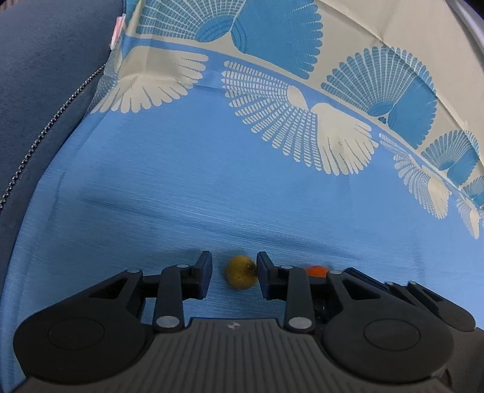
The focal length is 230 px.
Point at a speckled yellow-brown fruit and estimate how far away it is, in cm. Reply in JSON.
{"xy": [241, 271], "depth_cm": 16.4}
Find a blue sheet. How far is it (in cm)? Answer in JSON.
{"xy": [162, 178], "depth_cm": 20.6}
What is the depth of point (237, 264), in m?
0.166
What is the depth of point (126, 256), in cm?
16.2
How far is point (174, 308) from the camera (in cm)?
6.7
